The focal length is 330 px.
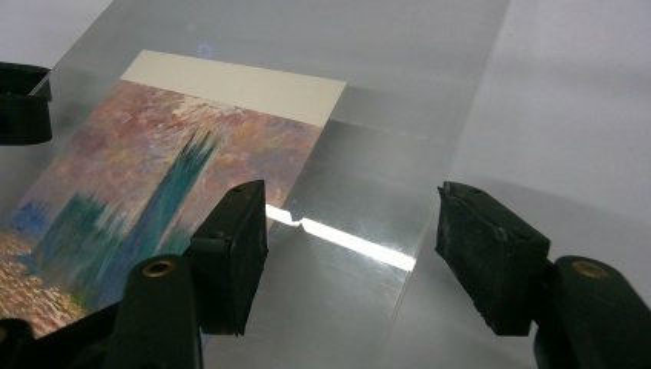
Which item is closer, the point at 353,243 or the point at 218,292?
the point at 218,292

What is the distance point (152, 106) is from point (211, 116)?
0.04 m

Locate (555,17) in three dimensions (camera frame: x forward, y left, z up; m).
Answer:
(0.136, -0.095, 0.068)

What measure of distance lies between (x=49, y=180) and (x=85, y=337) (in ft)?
0.44

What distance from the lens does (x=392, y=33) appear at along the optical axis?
16.2 cm

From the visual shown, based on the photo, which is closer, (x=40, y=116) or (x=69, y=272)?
(x=69, y=272)

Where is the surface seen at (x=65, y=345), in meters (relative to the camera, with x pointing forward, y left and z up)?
(0.060, 0.047, -0.029)

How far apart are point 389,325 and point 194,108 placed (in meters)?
0.12

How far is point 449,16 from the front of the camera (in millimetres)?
153

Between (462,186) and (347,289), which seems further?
(347,289)

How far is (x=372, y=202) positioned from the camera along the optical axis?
0.454 feet

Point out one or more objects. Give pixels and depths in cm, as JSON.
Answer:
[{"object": "card", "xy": [154, 177], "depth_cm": 13.8}]

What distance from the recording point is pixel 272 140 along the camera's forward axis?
0.420ft

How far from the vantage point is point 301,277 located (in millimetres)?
135

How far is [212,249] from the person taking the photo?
0.215ft

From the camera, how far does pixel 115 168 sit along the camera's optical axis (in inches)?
5.81

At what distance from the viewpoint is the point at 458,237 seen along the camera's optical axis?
0.09m

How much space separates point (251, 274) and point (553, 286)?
0.06 m
